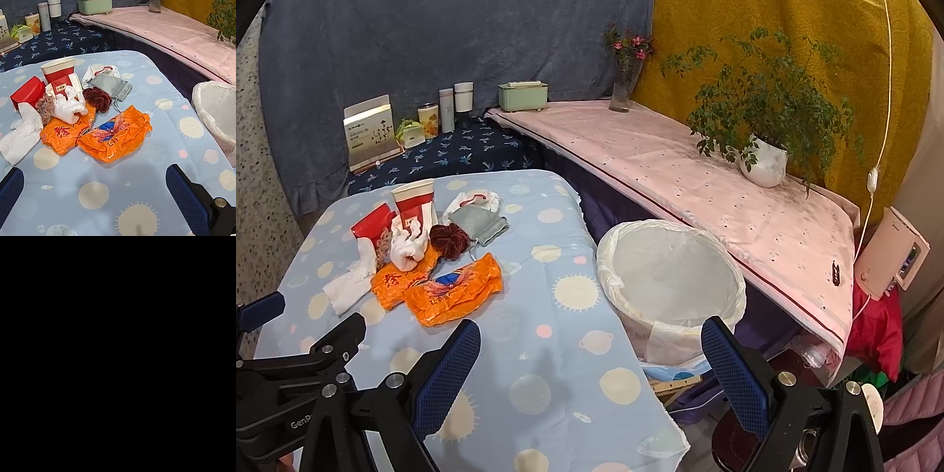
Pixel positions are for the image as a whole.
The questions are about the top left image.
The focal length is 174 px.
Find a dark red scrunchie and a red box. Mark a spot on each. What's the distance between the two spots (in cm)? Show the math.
Dark red scrunchie: at (97, 99), depth: about 36.8 cm
Red box: at (25, 94), depth: about 39.0 cm
Offset in the image plane: about 16.8 cm
Depth offset = 39.0 - 36.8 = 2.2 cm
Total distance = sqrt(offset in the image plane^2 + depth offset^2) = sqrt(16.8^2 + 2.2^2) = 16.9 cm
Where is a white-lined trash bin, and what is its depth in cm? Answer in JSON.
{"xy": [231, 118], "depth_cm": 45.5}
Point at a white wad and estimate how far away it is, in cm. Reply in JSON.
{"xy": [68, 106], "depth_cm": 33.8}
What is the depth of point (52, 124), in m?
0.349
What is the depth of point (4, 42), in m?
0.812
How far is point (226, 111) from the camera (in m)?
0.464
